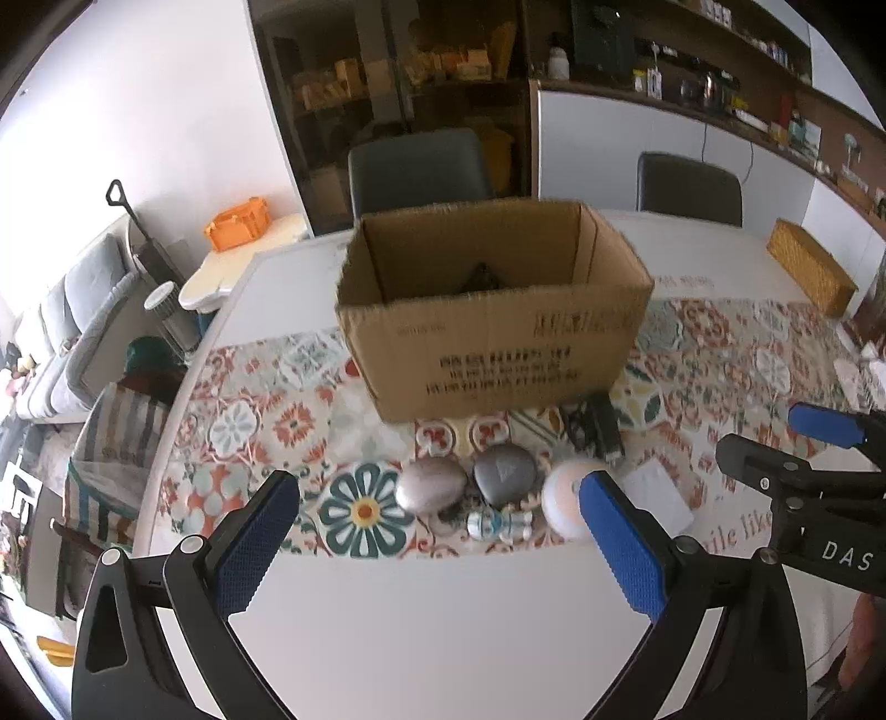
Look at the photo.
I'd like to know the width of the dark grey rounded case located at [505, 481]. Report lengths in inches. 2.1
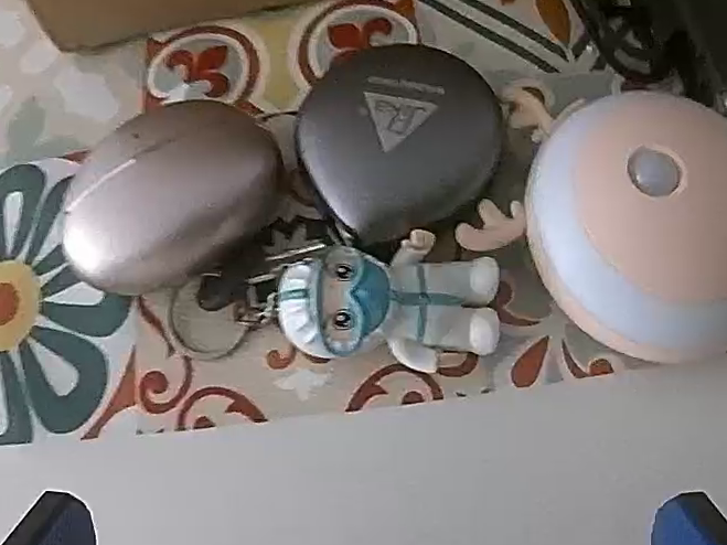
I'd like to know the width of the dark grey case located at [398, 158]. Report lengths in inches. 2.0
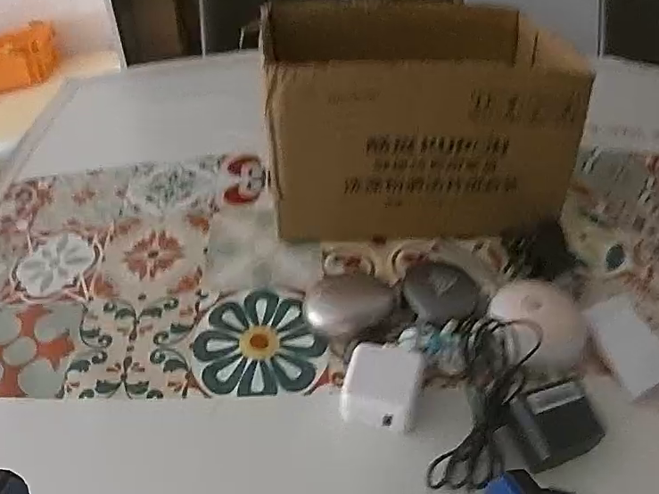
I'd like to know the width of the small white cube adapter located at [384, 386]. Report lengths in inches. 1.8
